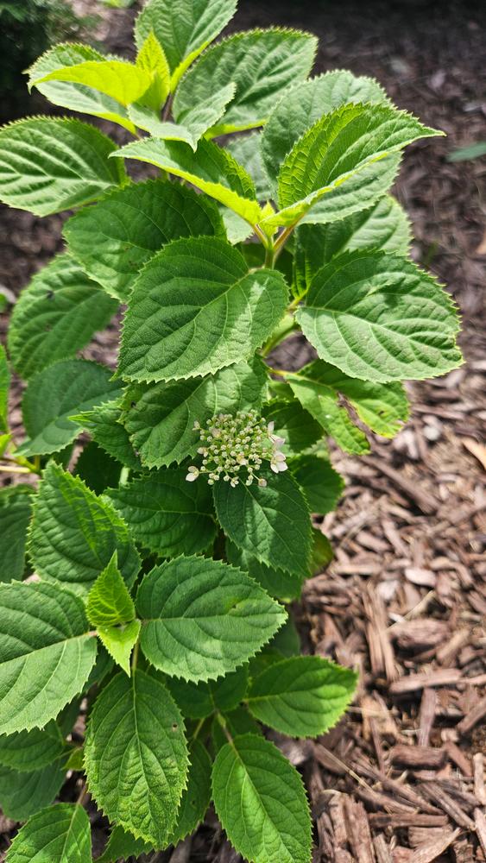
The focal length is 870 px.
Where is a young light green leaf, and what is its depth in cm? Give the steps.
Pixel: (136, 756)
Edges: (133, 673), (147, 840)
Size in pixels = √((147 − 133)² + (840 − 673)²) = 168 px
True size ≈ 8.6 cm
Distance from the camera = focal length × true size / size in pixels = 870 × 8.6 / 168 = 44.5 cm
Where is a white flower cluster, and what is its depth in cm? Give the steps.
Pixel: (237, 449)
Edges: (188, 469), (284, 442)
Size in pixels = √((284 − 188)² + (469 − 442)²) = 100 px
True size ≈ 5.3 cm
Distance from the camera = focal length × true size / size in pixels = 870 × 5.3 / 100 = 46.1 cm
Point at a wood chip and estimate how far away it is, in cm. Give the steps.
Pixel: (426, 681)
Edges: (389, 687), (462, 675)
Size in pixels = √((462 − 389)² + (687 − 675)²) = 74 px
True size ≈ 5.5 cm
Distance from the camera = focal length × true size / size in pixels = 870 × 5.5 / 74 = 64.7 cm
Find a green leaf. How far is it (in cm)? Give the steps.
Pixel: (343, 163)
Edges: (265, 223), (410, 115)
Size in pixels = √((410 − 265)² + (223 − 115)²) = 181 px
True size ≈ 9.0 cm
Distance from the camera = focal length × true size / size in pixels = 870 × 9.0 / 181 = 43.3 cm
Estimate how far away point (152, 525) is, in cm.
49.2
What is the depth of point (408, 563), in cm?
72.1
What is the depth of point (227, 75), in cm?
50.3
